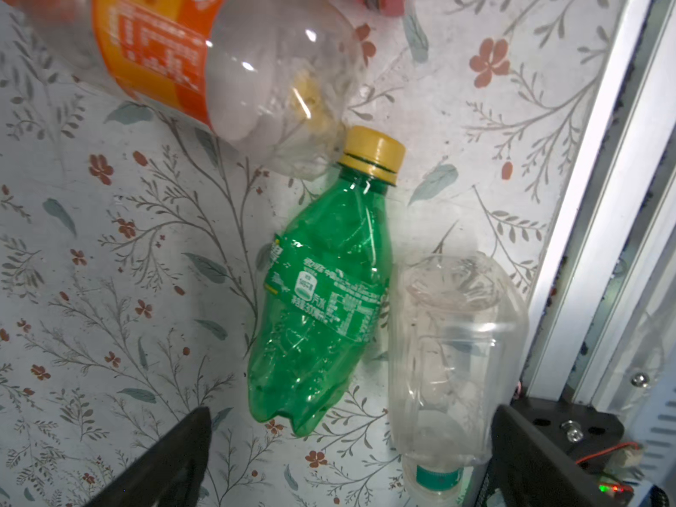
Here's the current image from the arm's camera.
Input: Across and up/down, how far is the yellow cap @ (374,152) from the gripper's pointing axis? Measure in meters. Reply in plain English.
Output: To line the gripper up with the yellow cap @ (374,152) in its own frame, it should move 0.011 m right and 0.069 m up.
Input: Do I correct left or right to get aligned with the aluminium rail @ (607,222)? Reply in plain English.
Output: The aluminium rail @ (607,222) is positioned to the gripper's right.
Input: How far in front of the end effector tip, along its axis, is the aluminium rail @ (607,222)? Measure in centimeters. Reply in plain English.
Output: Projected onto the approach axis, the distance from the fingertips to the aluminium rail @ (607,222) comes to 8.6 cm.
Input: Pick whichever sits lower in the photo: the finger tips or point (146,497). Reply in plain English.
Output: Point (146,497) is lower in the photo.
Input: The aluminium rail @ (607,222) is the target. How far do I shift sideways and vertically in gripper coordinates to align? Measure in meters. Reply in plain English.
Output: Aligning the claw with the aluminium rail @ (607,222) in the gripper's own frame takes 0.140 m right and 0.033 m up.
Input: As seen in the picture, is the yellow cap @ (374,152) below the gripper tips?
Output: No.
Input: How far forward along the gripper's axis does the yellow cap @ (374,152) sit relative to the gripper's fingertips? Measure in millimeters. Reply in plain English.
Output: Counting only the direction the gripper points, the yellow cap @ (374,152) is ahead of the jaw tips by 74 mm.
